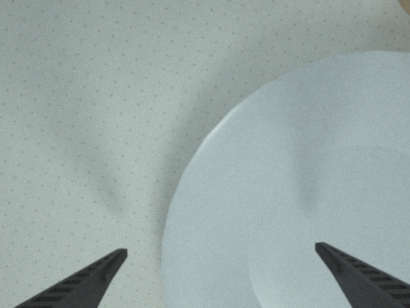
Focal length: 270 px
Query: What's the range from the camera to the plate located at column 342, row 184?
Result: About 0.159 meters.
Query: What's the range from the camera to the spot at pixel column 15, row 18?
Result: About 0.157 meters.
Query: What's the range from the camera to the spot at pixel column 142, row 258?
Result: About 0.173 meters.
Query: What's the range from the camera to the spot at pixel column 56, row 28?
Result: About 0.157 meters.
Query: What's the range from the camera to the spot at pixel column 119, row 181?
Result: About 0.167 meters.
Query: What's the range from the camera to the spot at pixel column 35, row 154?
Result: About 0.167 meters.
